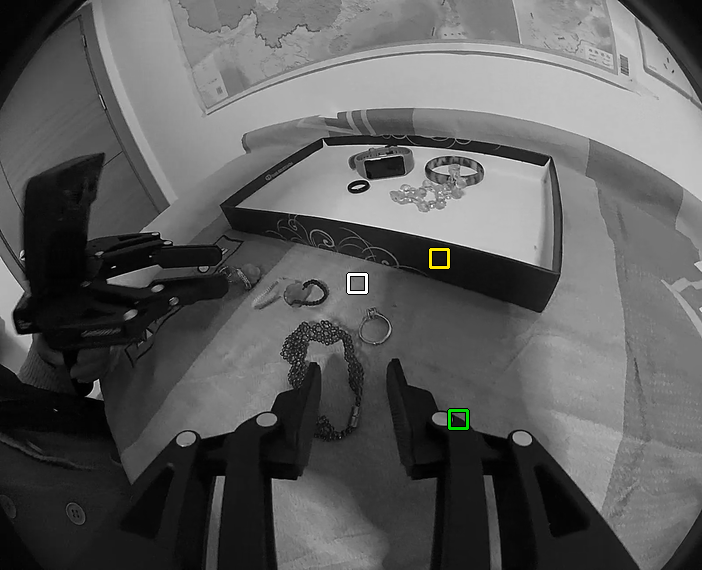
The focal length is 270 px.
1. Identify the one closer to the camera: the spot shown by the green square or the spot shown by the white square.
the spot shown by the green square
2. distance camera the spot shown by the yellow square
5.7 inches.
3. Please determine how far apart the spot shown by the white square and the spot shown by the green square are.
Close to 4.5 inches.
